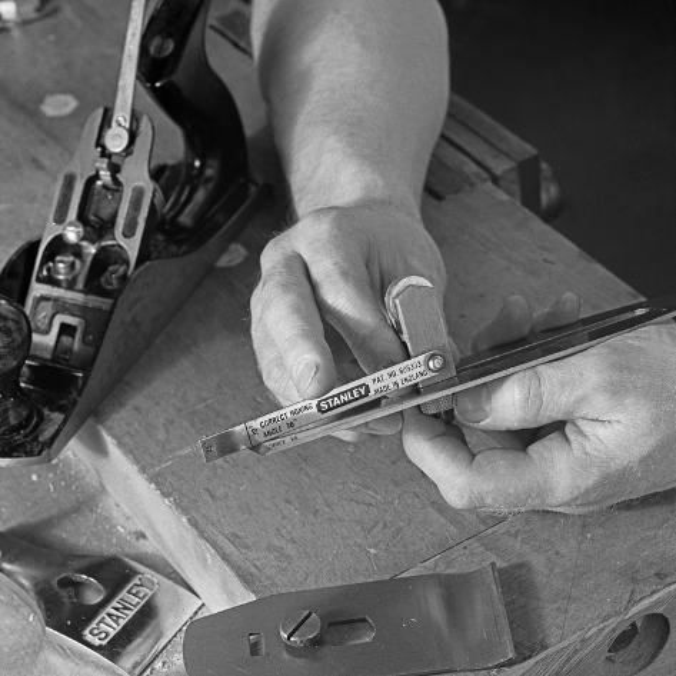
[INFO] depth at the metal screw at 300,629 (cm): 71
